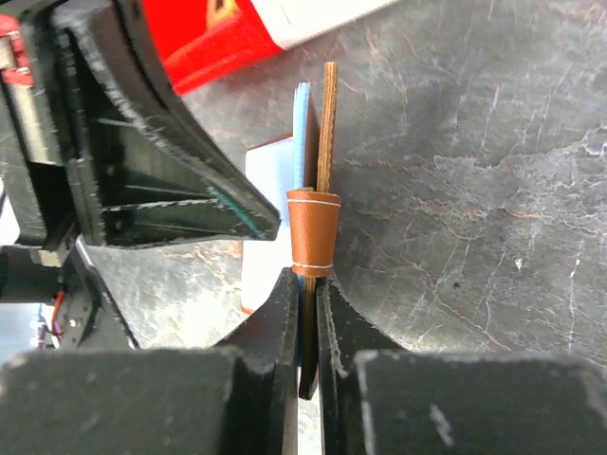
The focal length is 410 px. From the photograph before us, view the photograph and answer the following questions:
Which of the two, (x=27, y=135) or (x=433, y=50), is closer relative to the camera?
(x=27, y=135)

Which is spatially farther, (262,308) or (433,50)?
(433,50)

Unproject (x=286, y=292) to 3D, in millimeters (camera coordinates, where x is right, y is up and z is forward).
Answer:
(-5, -18, 114)

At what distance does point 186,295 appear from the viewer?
0.32 m

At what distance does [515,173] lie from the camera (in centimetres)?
16.7

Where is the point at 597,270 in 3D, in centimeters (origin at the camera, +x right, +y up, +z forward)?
(10.6, -1.6, 14.4)

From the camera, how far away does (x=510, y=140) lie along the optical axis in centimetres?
17.0

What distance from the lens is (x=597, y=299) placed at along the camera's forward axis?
0.14 metres

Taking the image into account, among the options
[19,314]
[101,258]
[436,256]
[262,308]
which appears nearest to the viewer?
[262,308]

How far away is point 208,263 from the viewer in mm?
303

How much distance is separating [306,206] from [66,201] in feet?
0.37

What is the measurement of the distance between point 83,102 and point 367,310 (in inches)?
5.97

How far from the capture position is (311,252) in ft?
0.36

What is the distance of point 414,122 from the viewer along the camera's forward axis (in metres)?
0.20

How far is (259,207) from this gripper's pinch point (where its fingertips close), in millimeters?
56

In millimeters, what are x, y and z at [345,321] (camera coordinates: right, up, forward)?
(10, -21, 93)

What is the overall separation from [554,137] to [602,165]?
20mm

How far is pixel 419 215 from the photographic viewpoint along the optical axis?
0.637ft

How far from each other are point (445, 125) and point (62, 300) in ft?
1.47

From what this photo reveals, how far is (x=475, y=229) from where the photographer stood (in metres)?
0.17

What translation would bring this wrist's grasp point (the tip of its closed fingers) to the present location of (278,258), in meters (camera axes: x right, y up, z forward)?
(-0.015, 0.001, 0.064)

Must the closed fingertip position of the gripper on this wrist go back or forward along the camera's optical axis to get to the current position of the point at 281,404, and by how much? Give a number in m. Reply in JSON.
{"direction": "back", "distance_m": 0.100}

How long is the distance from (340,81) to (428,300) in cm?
13.4

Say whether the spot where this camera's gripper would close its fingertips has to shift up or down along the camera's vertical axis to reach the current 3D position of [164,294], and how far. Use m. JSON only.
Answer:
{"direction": "down", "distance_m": 0.038}

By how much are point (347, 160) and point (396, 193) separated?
0.04m

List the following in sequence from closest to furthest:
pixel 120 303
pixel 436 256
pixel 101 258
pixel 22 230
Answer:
1. pixel 22 230
2. pixel 436 256
3. pixel 120 303
4. pixel 101 258

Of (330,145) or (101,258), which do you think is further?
(101,258)
